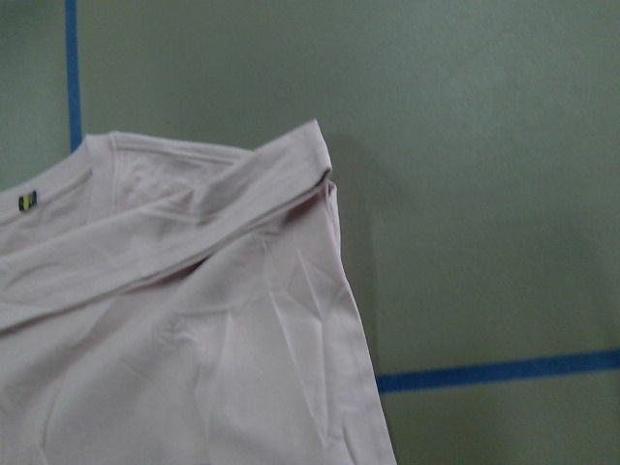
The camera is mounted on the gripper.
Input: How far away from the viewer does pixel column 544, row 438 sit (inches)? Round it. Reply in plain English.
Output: Looks like 9 inches.
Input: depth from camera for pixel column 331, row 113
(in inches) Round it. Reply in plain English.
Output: It's 11 inches away.
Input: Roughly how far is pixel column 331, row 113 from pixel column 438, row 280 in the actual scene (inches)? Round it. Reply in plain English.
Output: 5 inches
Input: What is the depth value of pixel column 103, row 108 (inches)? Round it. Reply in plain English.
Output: I'd say 13 inches.
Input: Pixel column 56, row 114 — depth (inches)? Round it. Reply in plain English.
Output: Depth: 13 inches.
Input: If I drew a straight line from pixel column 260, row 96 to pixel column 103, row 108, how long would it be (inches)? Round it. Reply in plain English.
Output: I get 5 inches.
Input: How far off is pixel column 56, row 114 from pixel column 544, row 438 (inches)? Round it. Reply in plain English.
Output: My estimate is 15 inches.
